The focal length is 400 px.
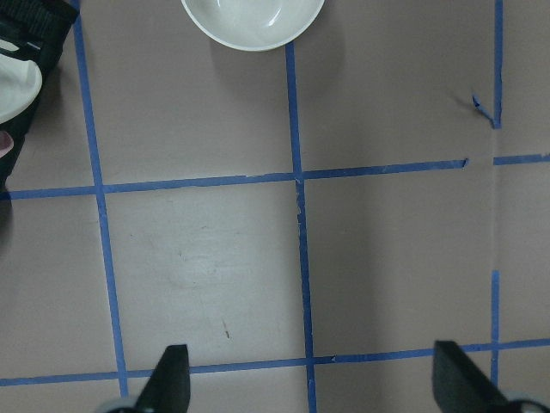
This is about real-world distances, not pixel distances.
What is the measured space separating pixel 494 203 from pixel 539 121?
109 mm

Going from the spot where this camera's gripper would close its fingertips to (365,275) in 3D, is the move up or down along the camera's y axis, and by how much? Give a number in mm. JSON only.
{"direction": "down", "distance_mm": 27}

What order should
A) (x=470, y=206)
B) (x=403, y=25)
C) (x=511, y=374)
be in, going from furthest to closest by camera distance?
(x=511, y=374)
(x=470, y=206)
(x=403, y=25)

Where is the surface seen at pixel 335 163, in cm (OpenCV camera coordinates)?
(7.0, -5.4, 47.7)

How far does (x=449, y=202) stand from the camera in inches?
19.12

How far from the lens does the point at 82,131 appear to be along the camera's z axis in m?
0.47

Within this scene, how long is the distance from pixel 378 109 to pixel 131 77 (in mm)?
289

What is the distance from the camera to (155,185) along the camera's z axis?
0.48m

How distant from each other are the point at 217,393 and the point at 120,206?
0.879ft

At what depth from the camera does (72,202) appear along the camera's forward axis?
47.7cm

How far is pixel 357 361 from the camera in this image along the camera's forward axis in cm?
51.3

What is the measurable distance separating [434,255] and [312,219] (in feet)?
0.52

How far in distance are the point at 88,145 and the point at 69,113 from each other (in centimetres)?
4.3

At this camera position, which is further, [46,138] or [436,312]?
[436,312]

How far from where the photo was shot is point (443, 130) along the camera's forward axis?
1.555 feet

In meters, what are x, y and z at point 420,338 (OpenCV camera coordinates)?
(0.184, 0.167, 0.511)

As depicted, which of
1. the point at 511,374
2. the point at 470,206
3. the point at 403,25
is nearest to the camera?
the point at 403,25

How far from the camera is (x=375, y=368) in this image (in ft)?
1.69

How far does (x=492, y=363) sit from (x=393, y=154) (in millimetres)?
305

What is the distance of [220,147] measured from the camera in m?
0.47

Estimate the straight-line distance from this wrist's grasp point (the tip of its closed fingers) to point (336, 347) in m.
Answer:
0.38

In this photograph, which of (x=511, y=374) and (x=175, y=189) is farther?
(x=511, y=374)

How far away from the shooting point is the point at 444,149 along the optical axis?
0.48m

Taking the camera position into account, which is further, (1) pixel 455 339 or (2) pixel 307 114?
(1) pixel 455 339

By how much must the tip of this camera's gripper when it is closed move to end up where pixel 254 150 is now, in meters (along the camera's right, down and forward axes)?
(-0.039, -0.126, 0.313)

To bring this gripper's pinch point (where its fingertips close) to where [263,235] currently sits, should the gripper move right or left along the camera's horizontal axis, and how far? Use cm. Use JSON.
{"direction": "left", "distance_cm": 2.9}

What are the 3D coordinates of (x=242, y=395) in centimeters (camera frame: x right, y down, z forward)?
(-4.5, 24.2, 51.6)
